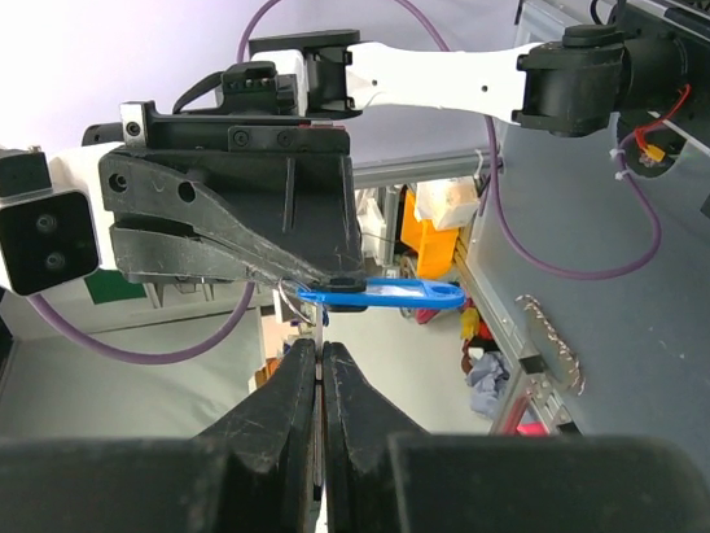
Check whether the distance from the camera to the spot at pixel (226, 306) is below 1m.
No
what is distance between the spot at pixel (117, 208) and the spot at pixel (590, 431)
Use a full sentence.
The vector from the spot at pixel (117, 208) to the spot at pixel (590, 431) has a length of 0.69m.
How far away from the viewer does the blue tag sit? Use a full sentence.
In camera coordinates, the blue tag has a depth of 0.15m.
